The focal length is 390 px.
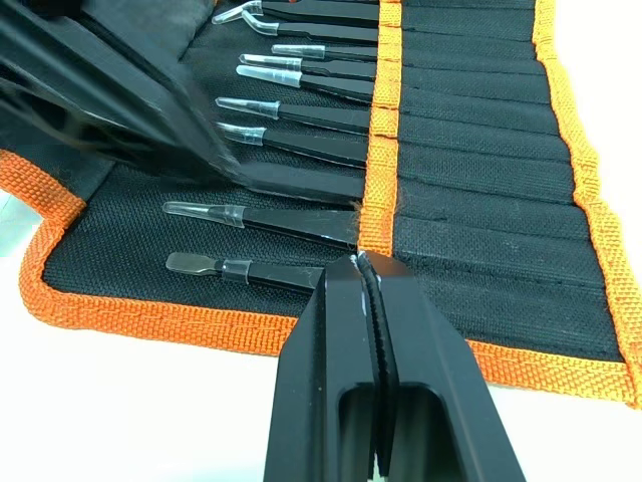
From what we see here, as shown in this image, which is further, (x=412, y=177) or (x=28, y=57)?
(x=412, y=177)

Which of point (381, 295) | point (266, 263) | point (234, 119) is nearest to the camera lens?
point (381, 295)

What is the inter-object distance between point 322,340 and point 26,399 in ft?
0.243

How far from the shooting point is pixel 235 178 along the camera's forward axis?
11.6 cm

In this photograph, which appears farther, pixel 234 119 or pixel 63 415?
pixel 234 119

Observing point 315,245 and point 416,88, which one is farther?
point 416,88

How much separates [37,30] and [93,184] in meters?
0.042

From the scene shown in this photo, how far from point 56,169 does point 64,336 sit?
0.163 feet

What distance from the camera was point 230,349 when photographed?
0.094 metres

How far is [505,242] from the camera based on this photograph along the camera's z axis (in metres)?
0.105

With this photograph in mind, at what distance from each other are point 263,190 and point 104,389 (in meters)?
0.063

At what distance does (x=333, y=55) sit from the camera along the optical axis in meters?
0.150

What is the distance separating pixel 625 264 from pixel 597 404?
0.037m

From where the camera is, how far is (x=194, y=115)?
4.23 inches

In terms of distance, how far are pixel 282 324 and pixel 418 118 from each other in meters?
0.082

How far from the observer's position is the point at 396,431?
0.062 meters

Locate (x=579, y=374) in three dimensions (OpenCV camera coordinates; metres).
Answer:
(0.057, 0.030, 0.089)

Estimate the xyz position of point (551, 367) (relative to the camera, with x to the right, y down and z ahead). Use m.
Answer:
(0.051, 0.029, 0.089)

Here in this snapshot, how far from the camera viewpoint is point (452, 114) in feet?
0.440

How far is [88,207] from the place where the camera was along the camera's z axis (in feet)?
0.378

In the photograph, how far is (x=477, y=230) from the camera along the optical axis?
10.8cm

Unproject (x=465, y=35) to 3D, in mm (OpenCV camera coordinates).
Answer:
(57, -80, 157)

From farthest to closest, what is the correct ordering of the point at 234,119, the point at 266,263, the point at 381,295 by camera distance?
the point at 234,119
the point at 266,263
the point at 381,295
